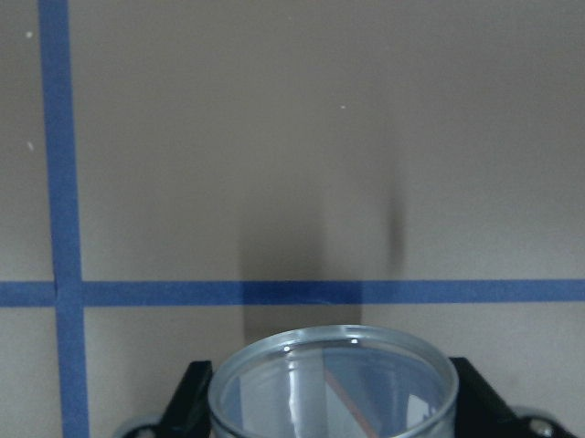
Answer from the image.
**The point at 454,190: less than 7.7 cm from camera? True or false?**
false

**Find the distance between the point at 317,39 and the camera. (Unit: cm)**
16 cm

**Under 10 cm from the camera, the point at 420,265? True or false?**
false

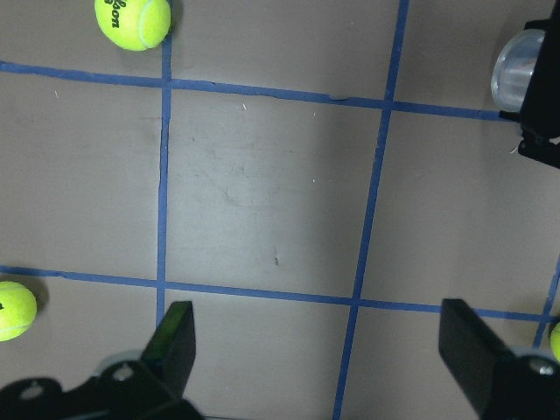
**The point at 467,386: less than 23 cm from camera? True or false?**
true

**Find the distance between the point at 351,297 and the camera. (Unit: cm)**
51 cm

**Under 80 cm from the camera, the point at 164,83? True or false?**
true

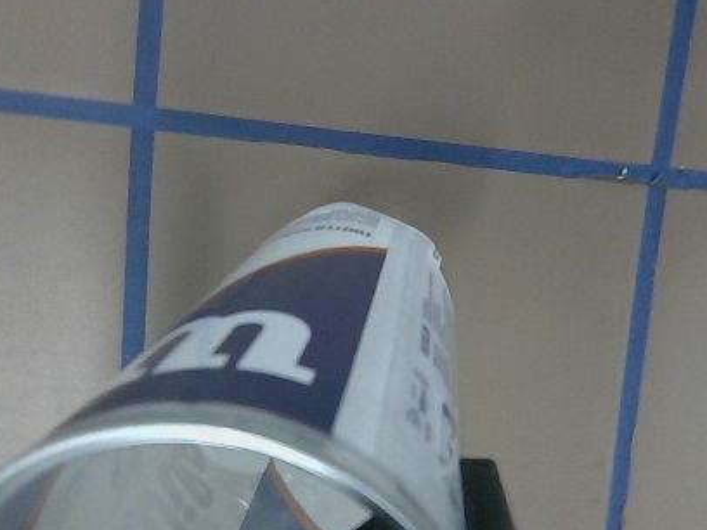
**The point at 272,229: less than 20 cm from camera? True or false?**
false

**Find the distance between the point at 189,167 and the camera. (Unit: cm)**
36 cm

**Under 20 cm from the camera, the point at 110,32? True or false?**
false

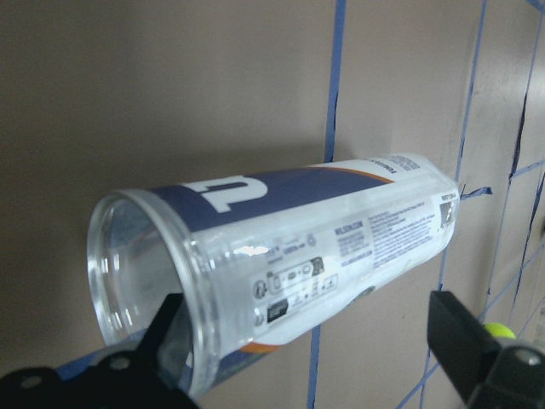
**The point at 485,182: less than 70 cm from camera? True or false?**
true

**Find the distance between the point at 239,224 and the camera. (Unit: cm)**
13 cm

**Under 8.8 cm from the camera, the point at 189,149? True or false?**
false

